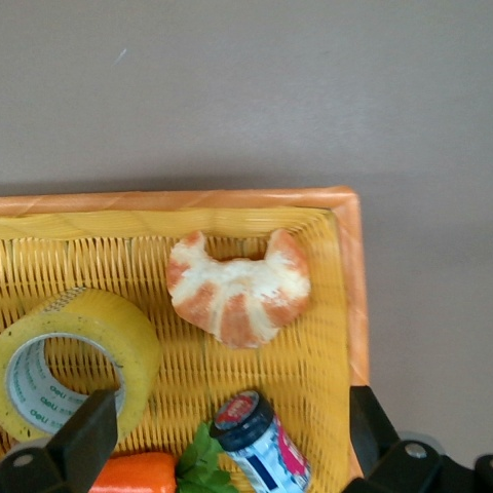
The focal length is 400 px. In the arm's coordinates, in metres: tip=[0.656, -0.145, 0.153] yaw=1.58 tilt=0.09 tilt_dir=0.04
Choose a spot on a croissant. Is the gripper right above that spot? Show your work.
Croissant: at (240, 300)
Where the gripper would land: (241, 309)
Offset right in the picture ≈ 0.000 m
Offset up in the picture ≈ 0.005 m
Picture right, in the arm's axes = (cos(yaw), sin(yaw)) = (cos(1.58), sin(1.58)) = (-0.009, 1.000)
Picture up, in the arm's axes = (-sin(yaw), cos(yaw)) = (-1.000, -0.009)
Move = offset right × picture right + offset up × picture up = 0.000 × (-0.009, 1.000) + 0.005 × (-1.000, -0.009) = (-0.005, 0.000) m
New position = tip + move = (0.656, -0.145) + (-0.005, 0.000) = (0.651, -0.145) m
Distance to move = √((-0.005)² + 0.000²) = 0.005 m
Lined up (within 0.02 m)? 0.005 < 0.02, so yes
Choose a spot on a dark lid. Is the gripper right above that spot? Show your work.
Dark lid: at (242, 420)
Where the gripper would land: (241, 309)
Offset right in the picture ≈ -0.001 m
Offset up in the picture ≈ -0.091 m
Picture right, in the arm's axes = (cos(yaw), sin(yaw)) = (cos(1.58), sin(1.58)) = (-0.009, 1.000)
Picture up, in the arm's axes = (-sin(yaw), cos(yaw)) = (-1.000, -0.009)
Move = offset right × picture right + offset up × picture up = -0.001 × (-0.009, 1.000) + (-0.091) × (-1.000, -0.009) = (0.091, 0.000) m
New position = tip + move = (0.656, -0.145) + (0.091, 0.000) = (0.747, -0.145) m
Distance to move = √(0.091² + 0.000²) = 0.091 m
Lined up (within 0.02 m)? 0.091 ≥ 0.02, so no
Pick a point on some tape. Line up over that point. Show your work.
Tape: at (28, 401)
Where the gripper would land: (241, 309)
Offset right in the picture ≈ -0.157 m
Offset up in the picture ≈ -0.074 m
Picture right, in the arm's axes = (cos(yaw), sin(yaw)) = (cos(1.58), sin(1.58)) = (-0.009, 1.000)
Picture up, in the arm's axes = (-sin(yaw), cos(yaw)) = (-1.000, -0.009)
Move = offset right × picture right + offset up × picture up = -0.157 × (-0.009, 1.000) + (-0.074) × (-1.000, -0.009) = (0.075, -0.156) m
New position = tip + move = (0.656, -0.145) + (0.075, -0.156) = (0.731, -0.301) m
Distance to move = √(0.075² + (-0.156)²) = 0.173 m
Lined up before moving (within 0.02 m)? 0.173 ≥ 0.02, so no
